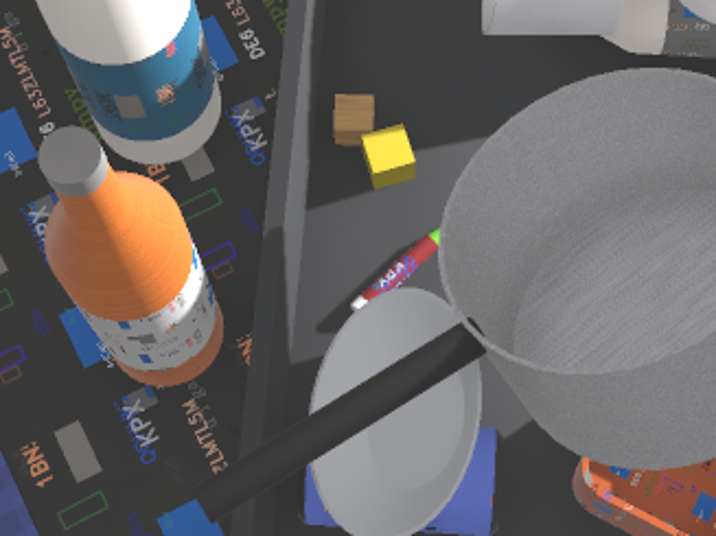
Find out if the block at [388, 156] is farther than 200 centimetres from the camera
nope
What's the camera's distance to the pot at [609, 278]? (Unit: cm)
93.5 centimetres
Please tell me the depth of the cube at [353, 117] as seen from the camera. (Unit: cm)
103.9 centimetres
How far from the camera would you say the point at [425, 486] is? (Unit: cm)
87.2 centimetres
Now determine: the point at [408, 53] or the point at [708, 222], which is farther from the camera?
the point at [408, 53]
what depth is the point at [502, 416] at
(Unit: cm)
99.7 centimetres
